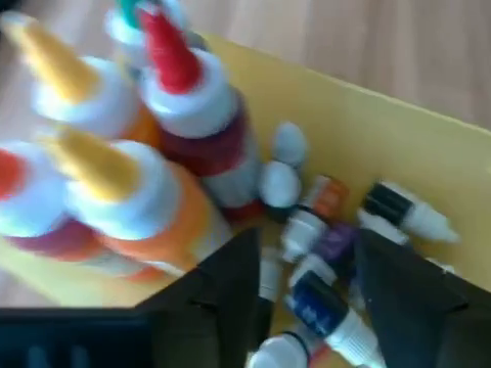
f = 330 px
Forward gap along the approach axis between gripper tips and the cap near (60, 70) in centimetres? -> 1.4 centimetres
Where does the cap near (60, 70) sit laterally compared with the fingertips in centimetres? -> left by 8.1 centimetres
